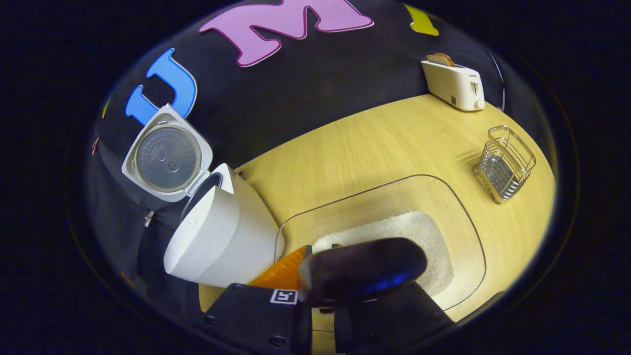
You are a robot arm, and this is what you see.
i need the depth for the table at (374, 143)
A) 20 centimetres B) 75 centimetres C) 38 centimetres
C) 38 centimetres
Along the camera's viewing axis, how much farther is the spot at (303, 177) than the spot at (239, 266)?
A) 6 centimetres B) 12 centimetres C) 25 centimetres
C) 25 centimetres
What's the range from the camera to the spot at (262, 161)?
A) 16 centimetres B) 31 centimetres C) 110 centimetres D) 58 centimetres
D) 58 centimetres
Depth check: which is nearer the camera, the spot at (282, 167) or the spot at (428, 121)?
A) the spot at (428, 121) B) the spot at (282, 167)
A) the spot at (428, 121)
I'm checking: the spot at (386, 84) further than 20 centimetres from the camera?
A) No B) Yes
B) Yes
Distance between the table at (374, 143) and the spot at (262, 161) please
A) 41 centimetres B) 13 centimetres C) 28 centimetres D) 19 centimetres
A) 41 centimetres
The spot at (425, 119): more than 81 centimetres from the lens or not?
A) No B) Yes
A) No
